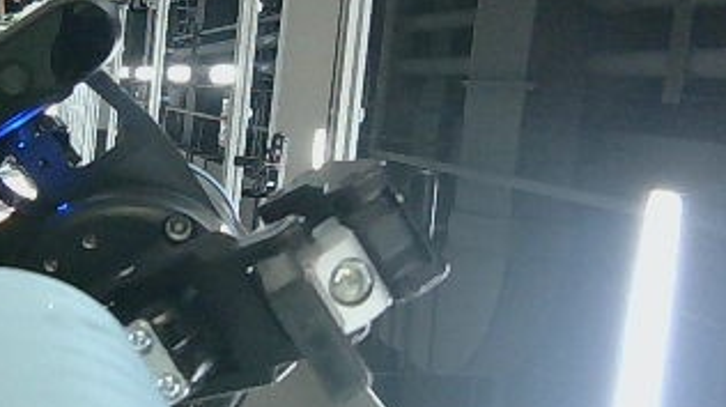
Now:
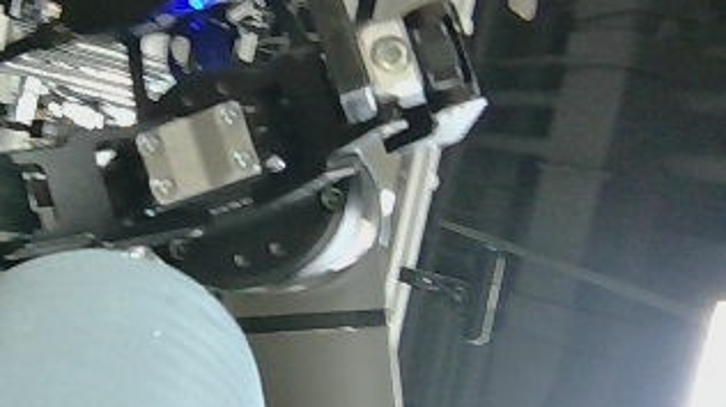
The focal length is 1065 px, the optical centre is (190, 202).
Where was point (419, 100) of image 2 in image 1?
moved
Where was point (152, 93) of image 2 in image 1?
moved
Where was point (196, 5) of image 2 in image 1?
moved
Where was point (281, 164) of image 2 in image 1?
moved
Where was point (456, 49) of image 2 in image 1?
moved
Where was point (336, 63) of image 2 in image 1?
moved
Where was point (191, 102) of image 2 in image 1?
moved
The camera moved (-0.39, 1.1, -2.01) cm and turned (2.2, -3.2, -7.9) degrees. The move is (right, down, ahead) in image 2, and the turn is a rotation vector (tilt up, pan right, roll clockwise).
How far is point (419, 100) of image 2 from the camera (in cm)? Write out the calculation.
In image 1: it moved, so can't triangulate
Estimated depth ≈ 28.9 cm
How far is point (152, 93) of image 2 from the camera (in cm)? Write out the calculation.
In image 1: it moved, so can't triangulate
Estimated depth ≈ 36.3 cm
